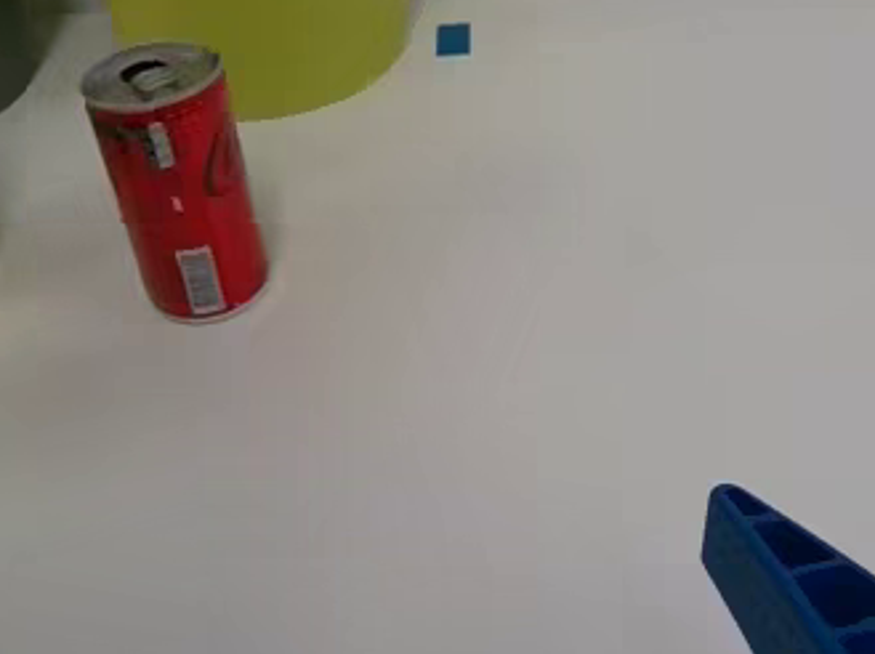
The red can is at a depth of 15 inches.
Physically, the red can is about 4 inches in length.
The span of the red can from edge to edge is 2 inches.
